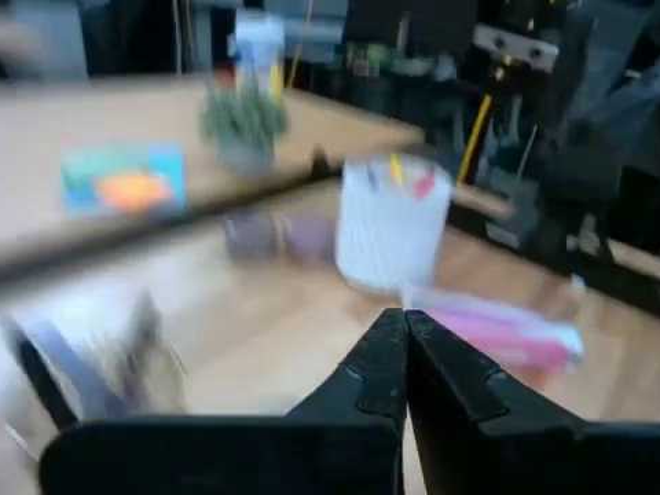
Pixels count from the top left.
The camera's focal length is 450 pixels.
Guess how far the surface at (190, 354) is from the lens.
386 mm
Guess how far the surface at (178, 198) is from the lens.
617 mm
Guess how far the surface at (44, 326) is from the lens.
396 mm
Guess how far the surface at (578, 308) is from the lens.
514 mm
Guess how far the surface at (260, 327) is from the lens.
426 mm
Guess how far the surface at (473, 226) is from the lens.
653 mm
